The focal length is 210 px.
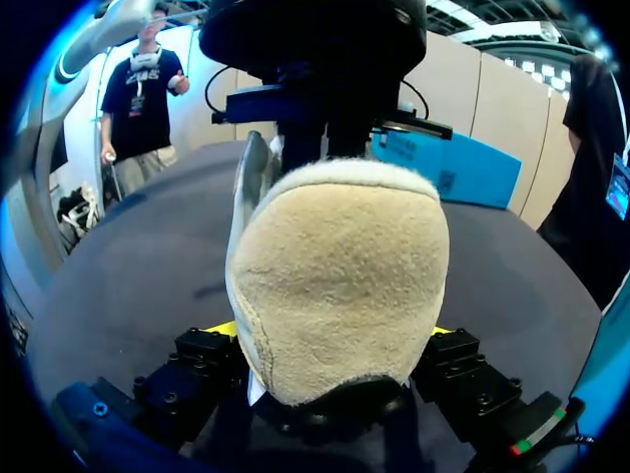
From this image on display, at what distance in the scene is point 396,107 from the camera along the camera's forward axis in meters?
0.089

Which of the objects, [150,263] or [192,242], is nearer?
[150,263]

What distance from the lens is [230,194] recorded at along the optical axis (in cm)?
32.1

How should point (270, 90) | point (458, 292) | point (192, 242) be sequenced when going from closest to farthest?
1. point (270, 90)
2. point (458, 292)
3. point (192, 242)

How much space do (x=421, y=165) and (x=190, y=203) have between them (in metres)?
0.426

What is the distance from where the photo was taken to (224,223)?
0.248 m

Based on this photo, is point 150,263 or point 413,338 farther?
point 150,263

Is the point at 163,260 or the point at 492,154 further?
the point at 492,154

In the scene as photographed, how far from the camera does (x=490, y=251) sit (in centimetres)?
22.8

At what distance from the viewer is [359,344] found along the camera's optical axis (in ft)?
0.179

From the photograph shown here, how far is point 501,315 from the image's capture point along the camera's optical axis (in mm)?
138

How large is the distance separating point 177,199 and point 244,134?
1631 mm

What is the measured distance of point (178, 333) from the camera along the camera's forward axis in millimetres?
122

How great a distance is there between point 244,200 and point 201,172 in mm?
416

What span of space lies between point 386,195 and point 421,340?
0.163ft

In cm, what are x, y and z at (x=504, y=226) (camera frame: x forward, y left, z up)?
(29.9, -38.1, 2.3)

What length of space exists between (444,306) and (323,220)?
0.546ft

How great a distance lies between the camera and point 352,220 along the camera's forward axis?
5.1 centimetres

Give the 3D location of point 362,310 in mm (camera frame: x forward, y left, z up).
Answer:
(54, -13, -20)

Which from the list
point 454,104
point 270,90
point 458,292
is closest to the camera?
point 270,90

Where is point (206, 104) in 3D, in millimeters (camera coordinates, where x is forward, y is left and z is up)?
(1487, 1019, 1217)

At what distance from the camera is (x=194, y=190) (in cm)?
33.7

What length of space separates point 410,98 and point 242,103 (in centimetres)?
189.4
